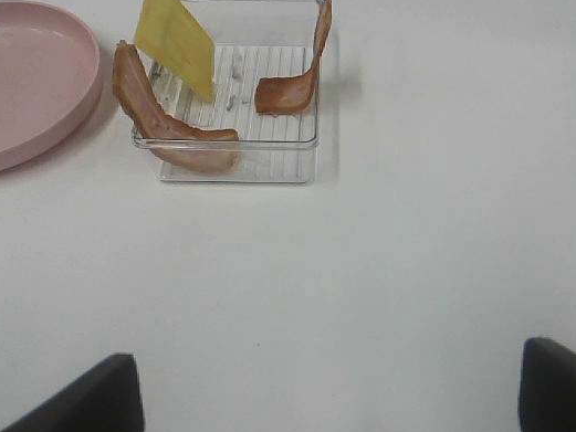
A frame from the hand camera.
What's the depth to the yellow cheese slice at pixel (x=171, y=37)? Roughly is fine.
Around 45 centimeters.
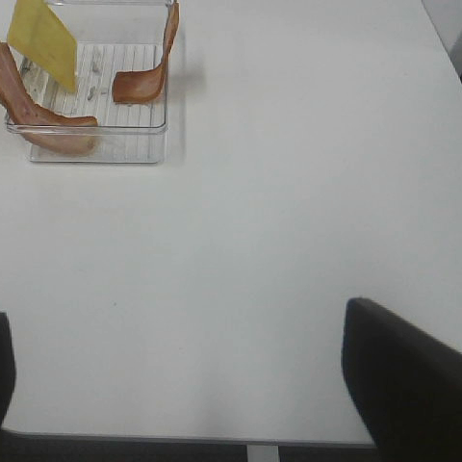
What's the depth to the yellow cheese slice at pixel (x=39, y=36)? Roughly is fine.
Around 45 centimeters.
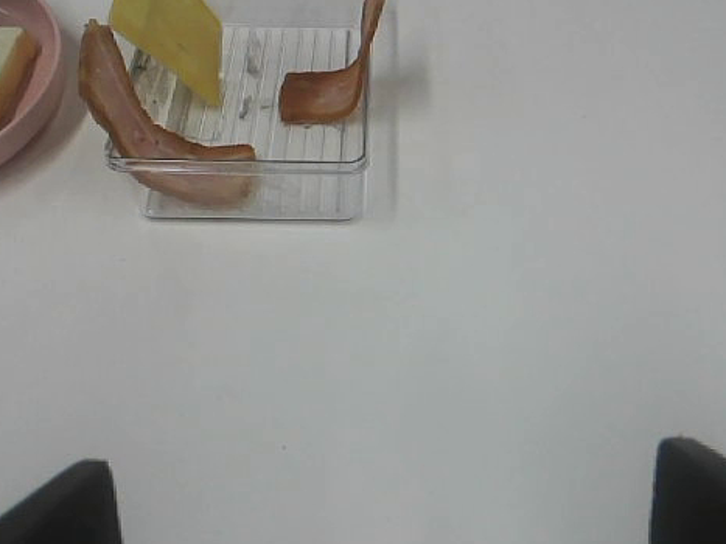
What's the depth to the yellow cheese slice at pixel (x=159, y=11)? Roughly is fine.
Around 45 centimeters.
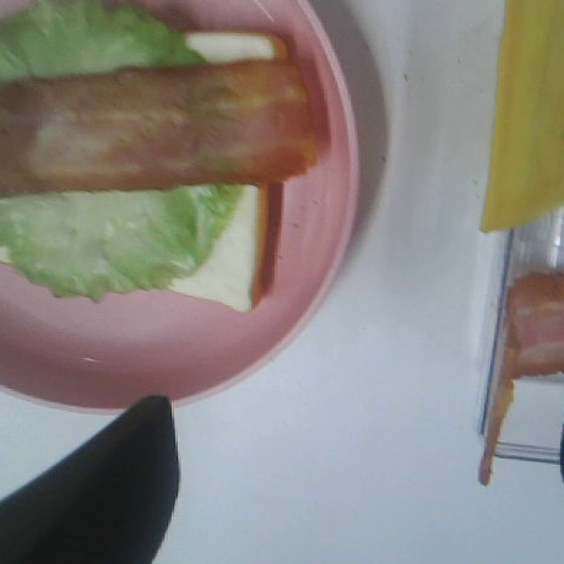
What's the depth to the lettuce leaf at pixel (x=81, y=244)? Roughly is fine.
Around 24 centimeters.
